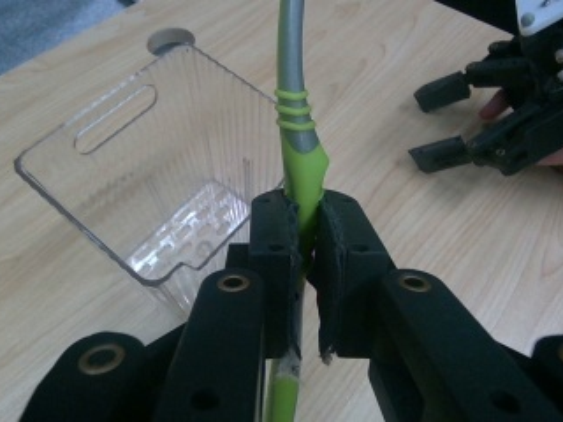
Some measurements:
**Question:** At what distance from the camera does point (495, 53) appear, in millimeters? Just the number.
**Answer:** 308

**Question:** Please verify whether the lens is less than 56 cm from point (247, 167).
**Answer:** yes

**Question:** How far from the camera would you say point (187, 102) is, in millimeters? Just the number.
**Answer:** 233

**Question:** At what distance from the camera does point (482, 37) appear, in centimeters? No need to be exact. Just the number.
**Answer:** 41

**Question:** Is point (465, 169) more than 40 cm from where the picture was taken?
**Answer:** no

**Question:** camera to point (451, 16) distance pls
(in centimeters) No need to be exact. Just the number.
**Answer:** 43

